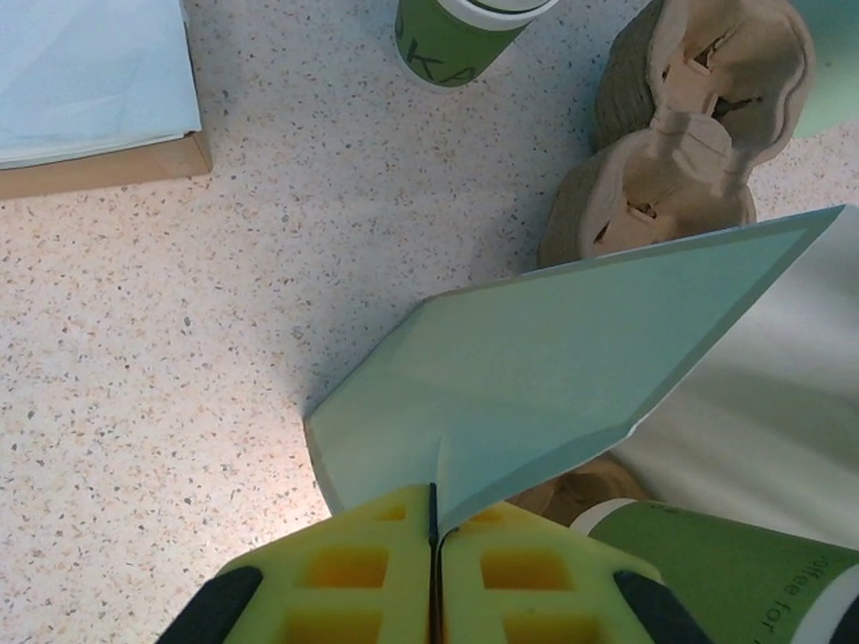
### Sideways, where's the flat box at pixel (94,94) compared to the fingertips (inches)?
6.5 inches to the left

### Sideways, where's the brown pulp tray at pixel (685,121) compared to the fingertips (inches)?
5.4 inches to the right

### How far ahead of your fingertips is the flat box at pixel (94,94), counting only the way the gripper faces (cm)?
19.9 centimeters

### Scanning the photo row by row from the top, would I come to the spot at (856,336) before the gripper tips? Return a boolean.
true

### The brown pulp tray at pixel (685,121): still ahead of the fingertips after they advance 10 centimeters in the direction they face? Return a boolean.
true

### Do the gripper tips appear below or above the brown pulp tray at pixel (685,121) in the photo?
below

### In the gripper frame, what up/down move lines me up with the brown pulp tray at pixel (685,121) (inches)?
1.6 inches up

